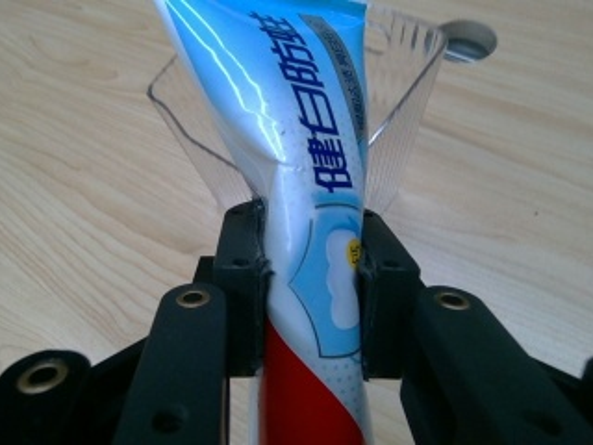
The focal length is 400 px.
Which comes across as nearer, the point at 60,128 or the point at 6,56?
the point at 60,128

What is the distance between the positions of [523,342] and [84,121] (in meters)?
0.357

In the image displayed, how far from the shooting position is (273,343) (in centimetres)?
8.2

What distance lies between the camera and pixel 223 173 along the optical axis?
0.205 meters

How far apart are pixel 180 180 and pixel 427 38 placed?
0.191m

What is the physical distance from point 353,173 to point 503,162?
22.3 cm

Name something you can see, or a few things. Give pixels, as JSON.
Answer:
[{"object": "clear plastic cup", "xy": [399, 102]}]

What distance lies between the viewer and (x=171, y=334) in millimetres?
63

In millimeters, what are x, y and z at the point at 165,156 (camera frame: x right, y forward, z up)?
(-102, 306, 51)

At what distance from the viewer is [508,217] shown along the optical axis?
254 mm

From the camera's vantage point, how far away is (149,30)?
1.258 ft

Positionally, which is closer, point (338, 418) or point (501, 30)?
point (338, 418)

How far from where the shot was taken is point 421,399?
73 mm

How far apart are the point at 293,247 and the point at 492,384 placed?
0.135ft

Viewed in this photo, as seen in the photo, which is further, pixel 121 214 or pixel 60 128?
pixel 60 128

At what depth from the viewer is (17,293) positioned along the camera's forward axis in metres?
0.262

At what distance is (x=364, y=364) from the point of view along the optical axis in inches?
3.33

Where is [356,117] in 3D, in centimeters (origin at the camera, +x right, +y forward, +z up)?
(1.3, 9.2, 2.4)
